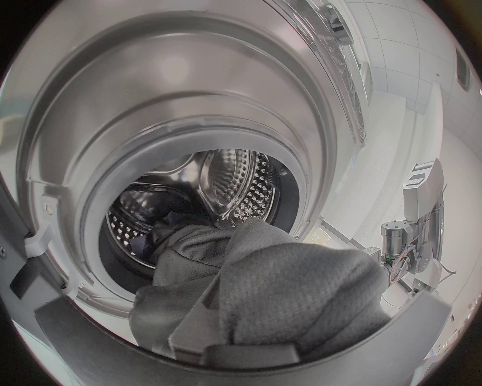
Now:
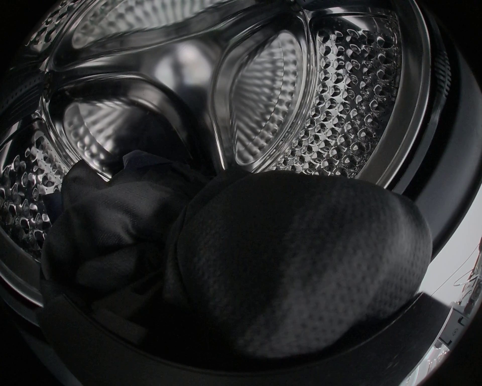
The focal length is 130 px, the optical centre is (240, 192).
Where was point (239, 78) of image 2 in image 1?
[210, 173]
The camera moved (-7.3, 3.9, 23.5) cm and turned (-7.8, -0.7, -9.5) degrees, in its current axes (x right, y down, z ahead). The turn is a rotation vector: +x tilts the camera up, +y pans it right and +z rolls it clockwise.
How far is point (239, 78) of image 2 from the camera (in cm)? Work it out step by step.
Same point in image 1: (210, 173)
Lens distortion: too large to triangulate
Depth ≈ 15.1 cm
